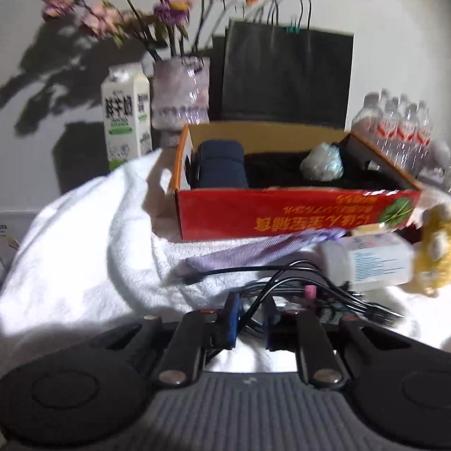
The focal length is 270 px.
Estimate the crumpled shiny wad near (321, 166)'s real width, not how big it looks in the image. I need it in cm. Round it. Close to 7 cm.
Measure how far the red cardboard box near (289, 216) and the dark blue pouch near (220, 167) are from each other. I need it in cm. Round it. Close to 13 cm.
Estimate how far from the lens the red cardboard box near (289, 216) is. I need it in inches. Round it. 12 in from the camera.
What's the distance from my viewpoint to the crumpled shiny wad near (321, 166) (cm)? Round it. Close to 36 cm.
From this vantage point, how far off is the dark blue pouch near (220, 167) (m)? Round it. About 0.36 m.
